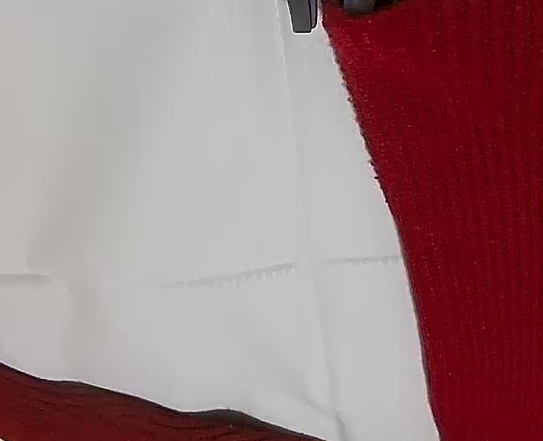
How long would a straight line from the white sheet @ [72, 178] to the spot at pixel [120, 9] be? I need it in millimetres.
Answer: 75 millimetres
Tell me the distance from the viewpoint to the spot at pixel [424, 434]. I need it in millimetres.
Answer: 334 millimetres
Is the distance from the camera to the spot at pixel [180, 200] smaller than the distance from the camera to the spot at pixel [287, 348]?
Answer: yes
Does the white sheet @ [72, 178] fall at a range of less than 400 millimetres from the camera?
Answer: yes
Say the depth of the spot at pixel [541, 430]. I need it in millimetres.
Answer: 308 millimetres
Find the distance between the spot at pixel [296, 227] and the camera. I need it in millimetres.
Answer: 238 millimetres
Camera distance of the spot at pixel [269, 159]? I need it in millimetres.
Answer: 217 millimetres
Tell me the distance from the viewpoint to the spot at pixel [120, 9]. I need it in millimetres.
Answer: 184 millimetres
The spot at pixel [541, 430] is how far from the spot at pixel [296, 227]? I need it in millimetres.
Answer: 196 millimetres
